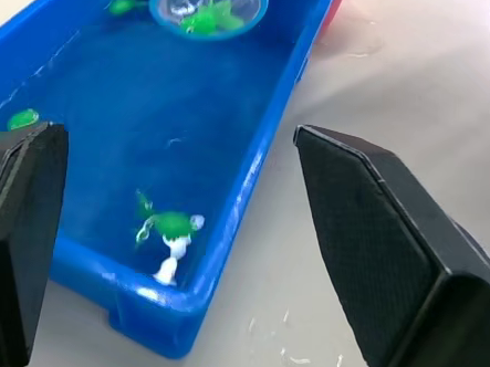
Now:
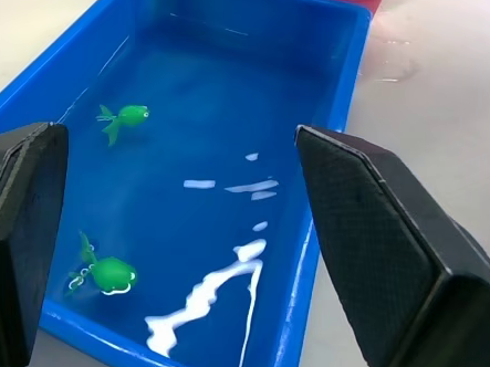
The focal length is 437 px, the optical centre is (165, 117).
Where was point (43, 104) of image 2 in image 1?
[22, 56]
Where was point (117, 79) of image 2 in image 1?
[96, 41]
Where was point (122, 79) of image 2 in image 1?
[100, 41]
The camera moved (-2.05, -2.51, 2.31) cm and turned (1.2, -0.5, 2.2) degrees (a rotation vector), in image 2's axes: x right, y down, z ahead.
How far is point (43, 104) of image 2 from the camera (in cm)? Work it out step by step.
Match in image 1: (22, 56)
Lens distortion: small
Without the rotation = (22, 56) rotated by (-1.2, 0.5, -2.2) degrees = (25, 71)
Parallax in y = 71 - 104 = -33 px
Pixels from centre = 71 - 117 = -46 px
Depth = (focal length * move down - pixels from centre * move ahead) / parallax = (437 * (-2.51) - (-46) * 2.31) / (-33) = (-1096.87 - (-106.26)) / (-33) = -990.61 / (-33) = 30.0 cm
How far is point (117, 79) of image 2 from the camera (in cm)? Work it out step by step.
Match in image 1: (96, 41)
Lens distortion: small
Without the rotation = (96, 41) rotated by (-1.2, 0.5, -2.2) degrees = (97, 53)
Parallax in y = 53 - 79 = -26 px
Pixels from centre = 53 - 117 = -64 px
Depth = (focal length * move down - pixels from centre * move ahead) / parallax = (437 * (-2.51) - (-64) * 2.31) / (-26) = (-1096.87 - (-147.84)) / (-26) = -949.03 / (-26) = 36.5 cm
